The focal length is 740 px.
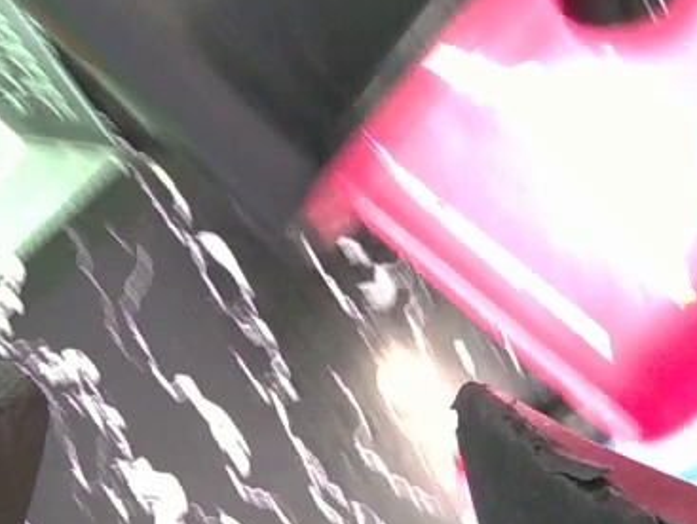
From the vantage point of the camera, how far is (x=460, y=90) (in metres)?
0.258

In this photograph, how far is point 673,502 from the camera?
0.088 m

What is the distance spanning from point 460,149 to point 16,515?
0.187 metres

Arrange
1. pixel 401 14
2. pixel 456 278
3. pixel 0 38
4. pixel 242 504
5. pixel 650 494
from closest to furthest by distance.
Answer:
pixel 650 494
pixel 401 14
pixel 456 278
pixel 0 38
pixel 242 504

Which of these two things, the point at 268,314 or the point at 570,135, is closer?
the point at 570,135

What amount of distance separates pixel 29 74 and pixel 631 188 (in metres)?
0.257

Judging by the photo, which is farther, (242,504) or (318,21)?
(242,504)

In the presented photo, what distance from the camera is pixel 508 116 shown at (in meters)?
0.258

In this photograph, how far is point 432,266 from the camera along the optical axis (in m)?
0.240

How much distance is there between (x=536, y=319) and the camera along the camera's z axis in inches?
10.13

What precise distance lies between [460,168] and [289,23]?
0.382ft

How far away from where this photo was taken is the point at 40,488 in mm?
389

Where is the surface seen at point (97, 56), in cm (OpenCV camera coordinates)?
(-6.2, -5.1, 17.8)

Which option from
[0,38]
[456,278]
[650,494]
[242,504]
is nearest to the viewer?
[650,494]

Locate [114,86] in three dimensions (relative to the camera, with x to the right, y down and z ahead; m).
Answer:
(-0.058, -0.044, 0.182)

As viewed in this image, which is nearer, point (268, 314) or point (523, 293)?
point (523, 293)

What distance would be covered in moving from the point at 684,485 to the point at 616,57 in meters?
0.186

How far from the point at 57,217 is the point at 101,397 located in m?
0.097

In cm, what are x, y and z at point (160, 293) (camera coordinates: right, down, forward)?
(-9.5, 1.6, 36.5)

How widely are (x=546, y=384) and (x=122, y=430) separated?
21.2 cm

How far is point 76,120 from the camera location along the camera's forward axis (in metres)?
0.341

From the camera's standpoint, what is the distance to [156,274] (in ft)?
1.197

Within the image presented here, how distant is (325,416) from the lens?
0.355 metres
